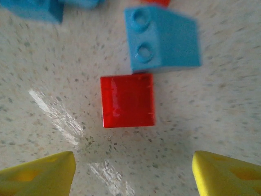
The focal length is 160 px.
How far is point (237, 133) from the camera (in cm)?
12.0
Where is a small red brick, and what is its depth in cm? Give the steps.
Location: (128, 100)
Edge pixels: (126, 75), (129, 127)
Apparent size = √((129 − 126)² + (127 − 75)²) = 52 px
Actual size ≈ 3.2 cm
Depth = focal length × actual size ÷ apparent size = 160 × 3.2 ÷ 52 = 9.8 cm
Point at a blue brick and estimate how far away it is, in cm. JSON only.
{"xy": [163, 38], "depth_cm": 8.2}
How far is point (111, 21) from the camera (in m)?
0.117
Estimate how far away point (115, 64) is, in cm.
11.9
